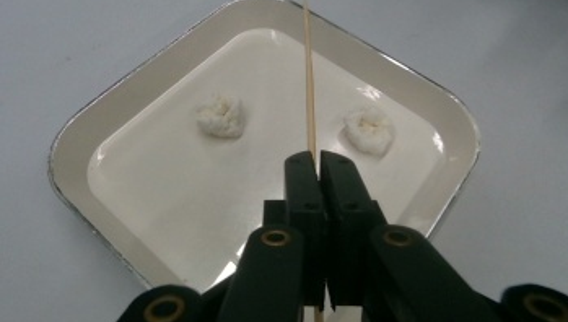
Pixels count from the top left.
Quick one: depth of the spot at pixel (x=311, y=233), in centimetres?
7.8 cm

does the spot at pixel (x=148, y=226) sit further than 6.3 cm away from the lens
yep

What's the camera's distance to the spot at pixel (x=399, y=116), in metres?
0.182 m

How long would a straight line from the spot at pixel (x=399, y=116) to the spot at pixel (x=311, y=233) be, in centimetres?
12.3 cm

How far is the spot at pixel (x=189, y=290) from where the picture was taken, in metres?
0.061 m

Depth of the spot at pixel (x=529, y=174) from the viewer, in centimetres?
17.2 cm

